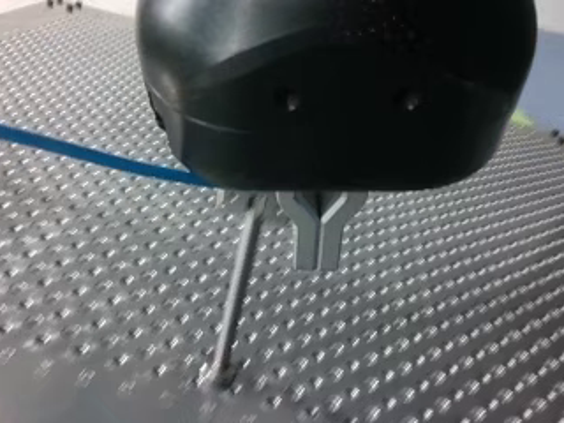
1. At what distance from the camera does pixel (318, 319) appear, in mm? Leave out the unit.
329
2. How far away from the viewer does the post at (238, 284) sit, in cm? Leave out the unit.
24.3
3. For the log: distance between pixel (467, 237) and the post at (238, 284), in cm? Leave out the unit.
28.7
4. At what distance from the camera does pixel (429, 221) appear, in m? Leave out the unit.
0.476
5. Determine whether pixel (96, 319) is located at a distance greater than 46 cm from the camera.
No.
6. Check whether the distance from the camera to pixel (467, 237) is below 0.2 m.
No.
